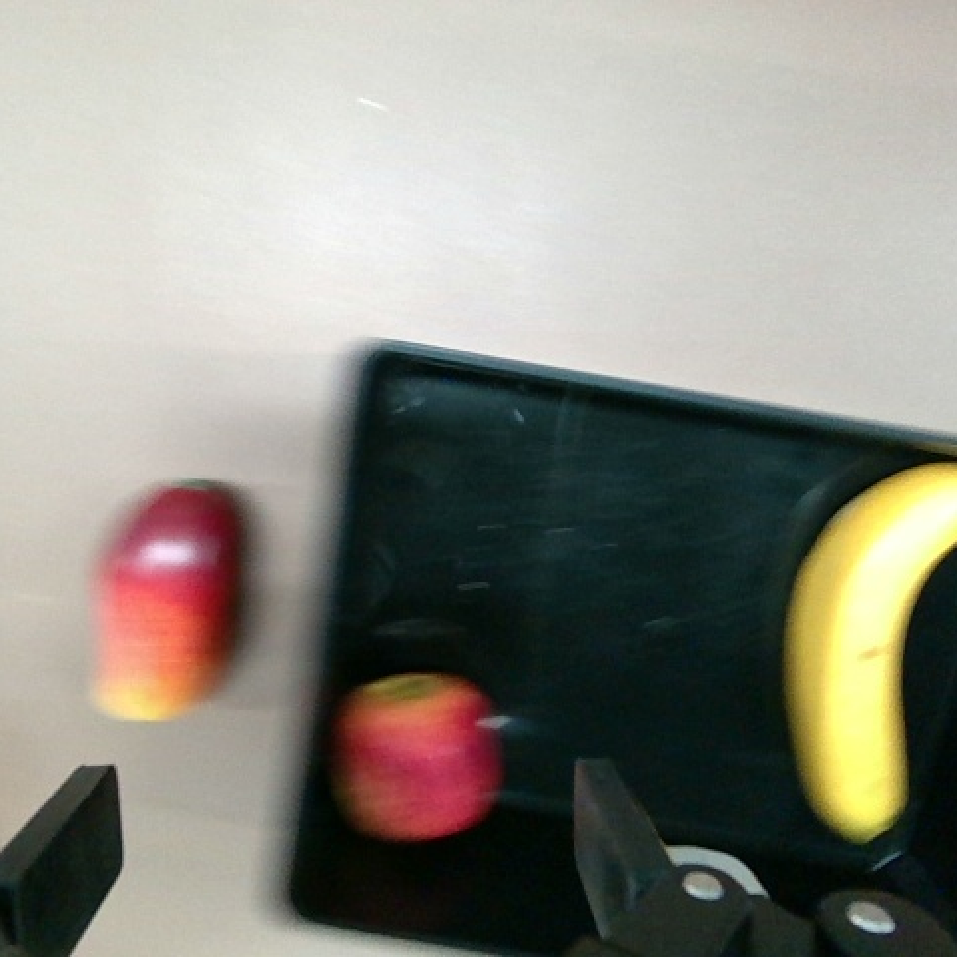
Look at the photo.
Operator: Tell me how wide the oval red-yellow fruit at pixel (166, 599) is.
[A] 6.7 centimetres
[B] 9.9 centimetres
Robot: A
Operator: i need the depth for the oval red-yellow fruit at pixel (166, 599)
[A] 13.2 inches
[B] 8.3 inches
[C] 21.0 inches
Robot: A
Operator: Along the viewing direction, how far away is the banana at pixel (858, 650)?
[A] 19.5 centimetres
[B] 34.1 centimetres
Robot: B
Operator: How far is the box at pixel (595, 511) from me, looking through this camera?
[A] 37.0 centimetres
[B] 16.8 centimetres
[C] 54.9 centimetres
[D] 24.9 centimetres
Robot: A
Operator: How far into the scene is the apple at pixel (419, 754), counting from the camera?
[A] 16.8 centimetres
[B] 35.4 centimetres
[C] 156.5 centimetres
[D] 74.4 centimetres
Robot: B
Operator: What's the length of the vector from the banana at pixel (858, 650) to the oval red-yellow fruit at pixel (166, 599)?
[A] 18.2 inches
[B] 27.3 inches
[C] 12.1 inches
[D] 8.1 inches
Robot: C
